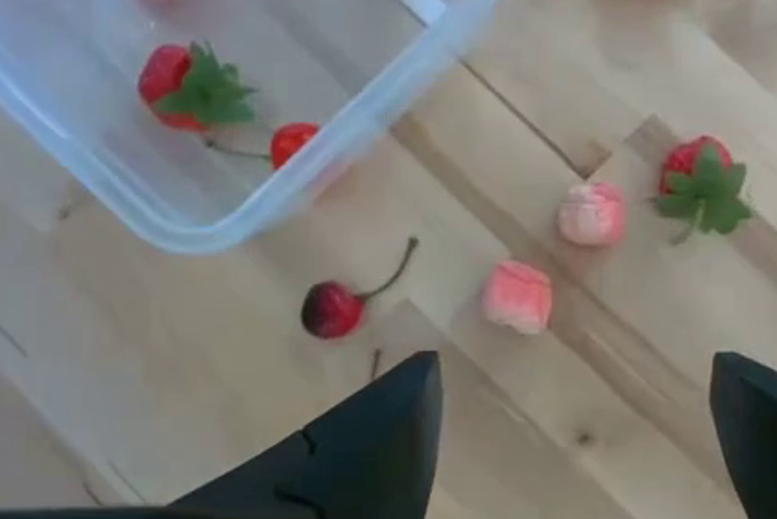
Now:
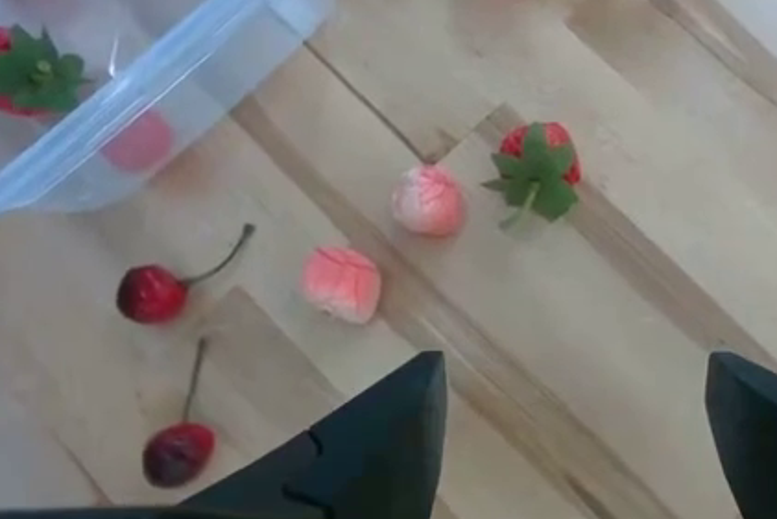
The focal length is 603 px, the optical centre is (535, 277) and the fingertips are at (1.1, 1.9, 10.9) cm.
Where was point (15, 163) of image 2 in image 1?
[245, 205]
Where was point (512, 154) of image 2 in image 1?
[682, 172]
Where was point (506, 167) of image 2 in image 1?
[677, 184]
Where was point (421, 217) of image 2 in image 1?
[597, 234]
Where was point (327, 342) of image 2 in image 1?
[496, 352]
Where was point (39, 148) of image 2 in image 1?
[264, 192]
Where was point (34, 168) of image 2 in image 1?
[263, 210]
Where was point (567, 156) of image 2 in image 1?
[739, 175]
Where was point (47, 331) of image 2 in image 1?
[227, 346]
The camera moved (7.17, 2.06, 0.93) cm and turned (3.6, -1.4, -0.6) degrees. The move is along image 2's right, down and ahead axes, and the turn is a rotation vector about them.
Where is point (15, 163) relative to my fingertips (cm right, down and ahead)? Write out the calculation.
Match in image 1: (245, 205)
Lens distortion: small
Corrected for the turn = (245, 205) rotated by (-3.6, 1.4, 0.6) degrees = (265, 241)
Disparity in x = 265 − 15 = 250 px
Pixels from centre = 265 − 535 = -270 px
Depth = (focal length × move right − pixels from centre × move ahead) ÷ disparity = (603 × 7.17 − (-270) × 0.93) ÷ 250 = (4323.51 − (-251.1)) ÷ 250 = 4574.61 ÷ 250 = 18.3 cm
Right of the camera ≈ -16.0 cm
Down from the camera ≈ -3.5 cm
From the fingertips = (right, down, depth) − fingertips = (-16.0, -3.5, 18.3) − (1.1, 1.9, 10.9) = (-17.1, -5.4, 7.4) cm
If I closed now, would that point be between the fingertips? no
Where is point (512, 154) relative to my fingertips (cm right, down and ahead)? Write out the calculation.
Match in image 1: (682, 172)
Lens distortion: small
Corrected for the turn = (682, 172) rotated by (-3.6, 1.4, 0.6) degrees = (697, 212)
Disparity in x = 697 − 512 = 185 px
Pixels from centre = 697 − 535 = 162 px
Depth = (focal length × move right − pixels from centre × move ahead) ÷ disparity = (603 × 7.17 − 162 × 0.93) ÷ 185 = (4323.51 − 150.66) ÷ 185 = 4172.85 ÷ 185 = 22.6 cm
Right of the camera = (x − centre x) × depth ÷ focal length = (512 − 535) × 22.6 ÷ 603 = -0.9 cm
Down from the camera = (y − centre y) × depth ÷ focal length = (154 − 277) × 22.6 ÷ 603 = -4.6 cm
From the fingertips = (right, down, depth) − fingertips = (-0.9, -4.6, 22.6) − (1.1, 1.9, 10.9) = (-2.0, -6.5, 11.7) cm
If I closed now, would that point be between the fingertips? no
